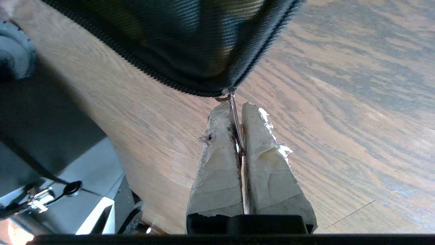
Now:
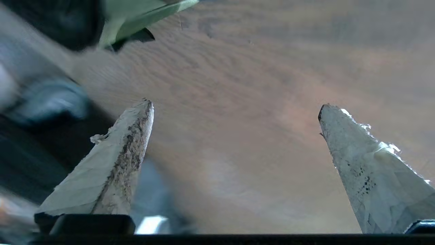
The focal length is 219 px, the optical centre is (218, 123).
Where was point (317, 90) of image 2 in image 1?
[314, 114]
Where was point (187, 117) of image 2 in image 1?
[166, 106]
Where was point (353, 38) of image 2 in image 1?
[364, 79]
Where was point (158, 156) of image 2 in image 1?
[121, 133]
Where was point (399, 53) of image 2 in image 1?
[396, 102]
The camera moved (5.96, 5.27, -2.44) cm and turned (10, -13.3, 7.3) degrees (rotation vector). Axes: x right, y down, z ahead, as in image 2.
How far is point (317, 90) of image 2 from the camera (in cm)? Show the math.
In image 1: (314, 114)
Lens distortion: small
Without the rotation = (314, 114) rotated by (-10, 13.3, -7.3) degrees = (384, 136)
Disparity in x = 384 - 317 = 67 px
Pixels from centre = 384 - 218 = 166 px
Depth = (focal length * move right - pixels from centre * move ahead) / disparity = (219 * 5.96 - 166 * (-2.44)) / 67 = (1305.24 - (-405.04)) / 67 = 1710.28 / 67 = 25.5 cm
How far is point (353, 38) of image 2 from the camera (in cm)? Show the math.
In image 1: (364, 79)
Lens distortion: small
Without the rotation = (364, 79) rotated by (-10, 13.3, -7.3) degrees = (440, 88)
Disparity in x = 440 - 353 = 87 px
Pixels from centre = 440 - 218 = 222 px
Depth = (focal length * move right - pixels from centre * move ahead) / disparity = (219 * 5.96 - 222 * (-2.44)) / 87 = (1305.24 - (-541.68)) / 87 = 1846.92 / 87 = 21.2 cm
